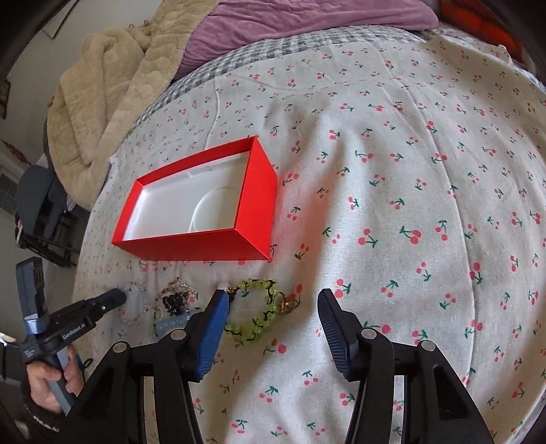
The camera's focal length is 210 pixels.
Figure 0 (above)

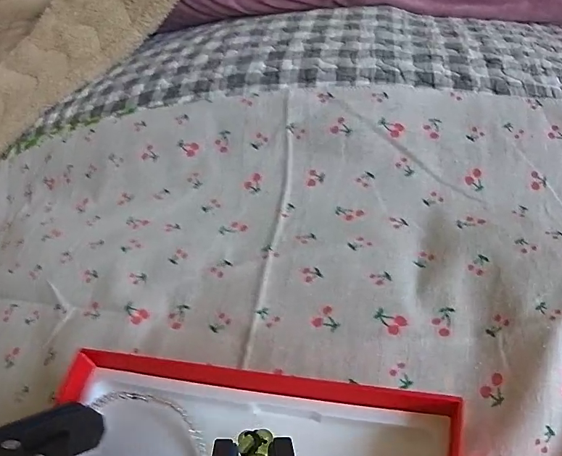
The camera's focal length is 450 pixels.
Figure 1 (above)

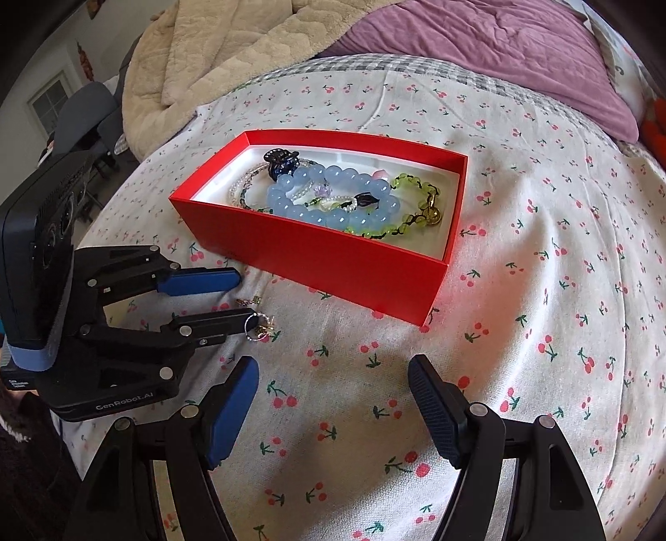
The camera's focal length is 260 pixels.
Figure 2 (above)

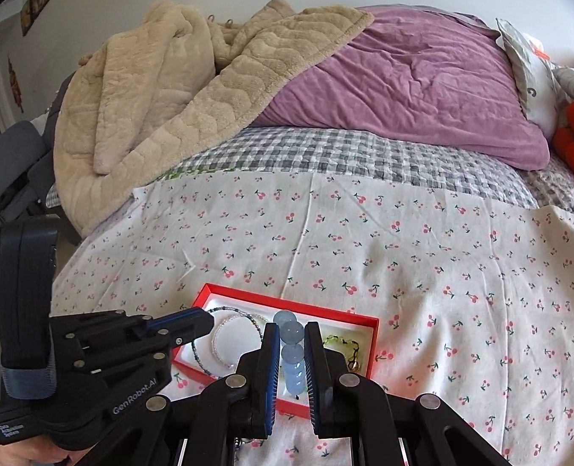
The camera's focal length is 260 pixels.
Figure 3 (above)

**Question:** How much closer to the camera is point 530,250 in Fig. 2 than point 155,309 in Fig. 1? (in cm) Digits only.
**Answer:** 14

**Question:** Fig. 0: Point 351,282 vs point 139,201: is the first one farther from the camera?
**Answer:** no

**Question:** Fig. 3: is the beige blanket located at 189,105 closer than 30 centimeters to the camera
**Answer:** no

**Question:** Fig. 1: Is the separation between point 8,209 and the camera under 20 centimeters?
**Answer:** no

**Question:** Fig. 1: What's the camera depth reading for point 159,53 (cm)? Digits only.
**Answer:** 47

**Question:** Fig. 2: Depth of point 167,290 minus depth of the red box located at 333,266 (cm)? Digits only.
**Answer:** 2

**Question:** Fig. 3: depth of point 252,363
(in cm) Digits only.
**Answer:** 9

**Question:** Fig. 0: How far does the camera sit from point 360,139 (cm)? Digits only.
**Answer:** 18

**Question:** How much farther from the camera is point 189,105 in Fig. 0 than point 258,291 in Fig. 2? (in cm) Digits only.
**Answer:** 16

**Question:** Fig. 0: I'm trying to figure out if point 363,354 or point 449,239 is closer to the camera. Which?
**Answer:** point 363,354

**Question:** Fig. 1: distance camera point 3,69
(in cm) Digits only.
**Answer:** 51

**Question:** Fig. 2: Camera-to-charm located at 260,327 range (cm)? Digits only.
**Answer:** 15

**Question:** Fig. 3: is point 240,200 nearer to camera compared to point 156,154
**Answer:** yes

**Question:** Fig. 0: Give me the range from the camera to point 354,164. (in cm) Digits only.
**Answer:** 17

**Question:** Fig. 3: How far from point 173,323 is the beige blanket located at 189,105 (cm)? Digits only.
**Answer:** 62

